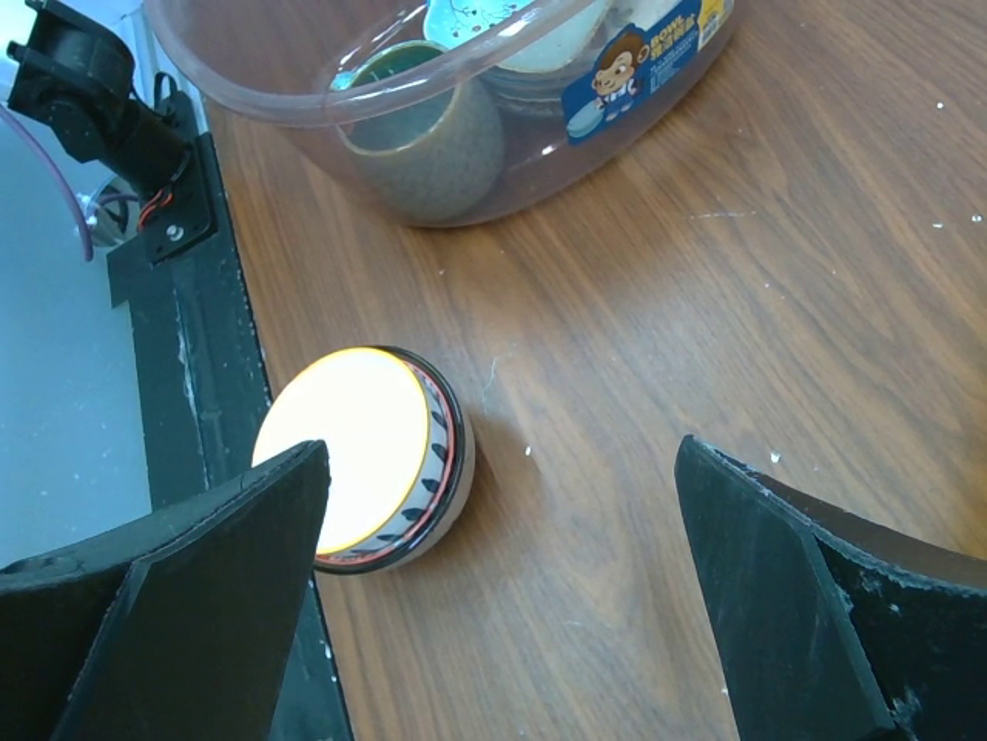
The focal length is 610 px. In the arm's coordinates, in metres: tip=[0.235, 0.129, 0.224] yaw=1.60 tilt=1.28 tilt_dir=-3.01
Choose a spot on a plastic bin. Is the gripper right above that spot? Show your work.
Plastic bin: at (451, 111)
Going straight down, the gripper lands at: (619, 550)
Gap right in the image ≈ -0.059 m
Gap up in the image ≈ 0.217 m
Image right, in the arm's axes = (cos(yaw), sin(yaw)) = (cos(1.60), sin(1.60)) = (-0.029, 1.000)
Image up, in the arm's axes = (-sin(yaw), cos(yaw)) = (-1.000, -0.029)
Move = gap right · image right + gap up · image up = -0.059 · (-0.029, 1.000) + 0.217 · (-1.000, -0.029) = (-0.215, -0.065) m
New position = tip + move = (0.235, 0.129) + (-0.215, -0.065) = (0.020, 0.064) m
Distance to move = √((-0.215)² + (-0.065)²) = 0.225 m
Lined up (within 0.02 m)? 0.225 ≥ 0.02, so no
